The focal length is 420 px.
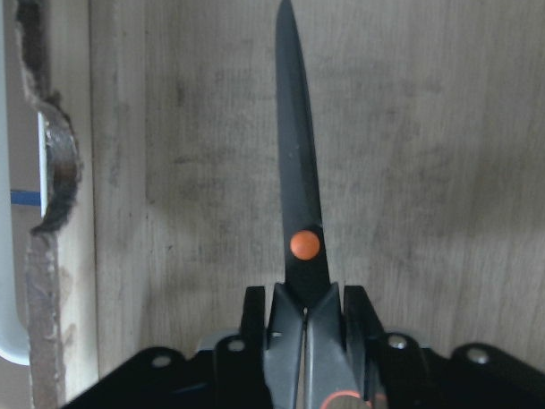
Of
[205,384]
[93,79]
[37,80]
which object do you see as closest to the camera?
[205,384]

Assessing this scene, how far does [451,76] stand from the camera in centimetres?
19.1

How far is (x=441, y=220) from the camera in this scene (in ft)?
0.66

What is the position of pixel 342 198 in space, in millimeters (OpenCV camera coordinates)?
(33, -3, 198)

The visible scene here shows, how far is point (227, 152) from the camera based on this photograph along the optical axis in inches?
7.62

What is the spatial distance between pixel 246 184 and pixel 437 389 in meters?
0.13

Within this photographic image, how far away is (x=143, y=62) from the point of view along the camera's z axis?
0.18 m

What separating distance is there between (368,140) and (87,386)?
0.15m

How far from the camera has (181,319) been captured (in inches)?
8.04

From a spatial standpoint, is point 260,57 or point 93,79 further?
point 260,57

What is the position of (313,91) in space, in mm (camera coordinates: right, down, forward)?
(19, -51, 191)

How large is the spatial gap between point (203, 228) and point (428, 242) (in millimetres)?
108

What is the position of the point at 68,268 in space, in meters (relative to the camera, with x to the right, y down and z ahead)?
(-0.067, 0.021, 0.139)

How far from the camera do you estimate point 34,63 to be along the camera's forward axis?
0.402ft

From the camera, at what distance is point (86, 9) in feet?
0.48

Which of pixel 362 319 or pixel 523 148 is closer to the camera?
pixel 362 319

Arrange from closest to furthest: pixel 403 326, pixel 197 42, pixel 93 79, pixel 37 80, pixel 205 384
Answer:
pixel 205 384
pixel 37 80
pixel 93 79
pixel 197 42
pixel 403 326

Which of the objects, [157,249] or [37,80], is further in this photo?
[157,249]

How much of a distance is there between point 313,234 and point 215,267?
0.08 m

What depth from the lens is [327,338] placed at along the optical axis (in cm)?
13.9

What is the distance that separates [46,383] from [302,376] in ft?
0.30

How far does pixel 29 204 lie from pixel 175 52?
0.590 ft

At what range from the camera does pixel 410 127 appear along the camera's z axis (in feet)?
0.64
